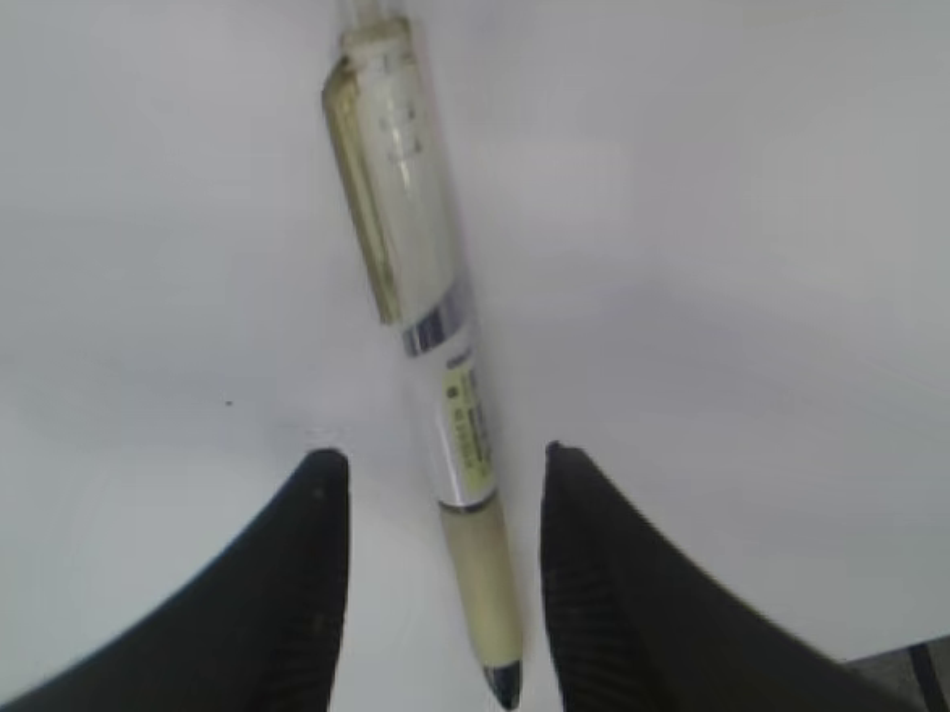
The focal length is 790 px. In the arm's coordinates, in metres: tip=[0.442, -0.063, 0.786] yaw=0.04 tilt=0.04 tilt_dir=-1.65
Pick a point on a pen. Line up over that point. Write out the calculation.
Pen: at (424, 374)
Spot straight below the gripper: (447, 438)
Error right in the picture: about -0.005 m
Error up in the picture: about 0.011 m
Picture right, in the arm's axes = (cos(yaw), sin(yaw)) = (cos(0.04), sin(0.04)) = (0.999, 0.040)
Picture up, in the arm's axes = (-sin(yaw), cos(yaw)) = (-0.040, 0.999)
Move = error right * picture right + error up * picture up = -0.005 * (0.999, 0.040) + 0.011 * (-0.040, 0.999) = (-0.005, 0.011) m
Target = tip + move = (0.442, -0.063) + (-0.005, 0.011) = (0.437, -0.052) m
Length of the move = sqrt((-0.005)^2 + 0.011^2) = 0.012 m
Lined up before the move (within 0.02 m)? 0.012 < 0.02, so yes
